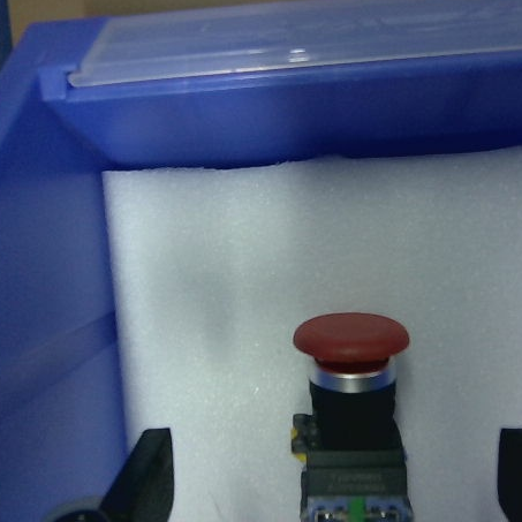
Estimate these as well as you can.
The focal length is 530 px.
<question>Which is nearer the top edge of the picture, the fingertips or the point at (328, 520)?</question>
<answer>the fingertips</answer>
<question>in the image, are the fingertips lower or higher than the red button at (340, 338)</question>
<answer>lower</answer>
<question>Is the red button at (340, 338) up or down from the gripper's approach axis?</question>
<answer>up</answer>
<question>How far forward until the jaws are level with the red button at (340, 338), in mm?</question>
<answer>12 mm</answer>
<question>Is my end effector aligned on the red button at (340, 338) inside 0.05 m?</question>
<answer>yes</answer>
